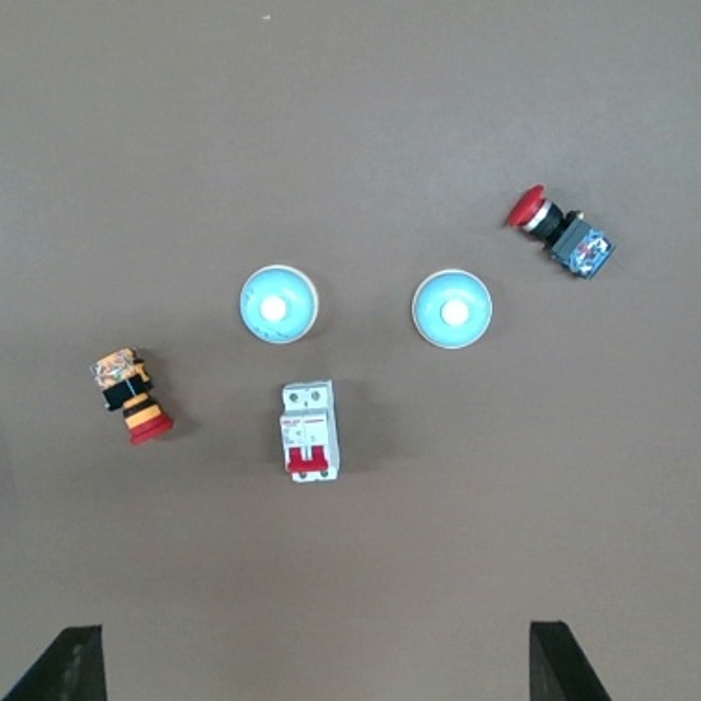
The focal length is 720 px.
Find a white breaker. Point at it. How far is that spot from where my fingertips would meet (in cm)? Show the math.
Where the fingertips would meet: pixel (316, 636), depth ≈ 16.4 cm
White breaker: pixel (308, 422), depth ≈ 55.4 cm
Ahead = object depth - fingertip depth = 55.4 - 16.4 = 39.0 cm
Right of the fingertips ≈ -3.2 cm
Down from the fingertips ≈ -2.3 cm
Distance = √(ahead² + right² + down²) = √(39.0² + (-3.2)² + (-2.3)²) = 39.2 cm
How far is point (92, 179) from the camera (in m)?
0.590
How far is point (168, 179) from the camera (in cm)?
58.7
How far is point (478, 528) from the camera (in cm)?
62.7
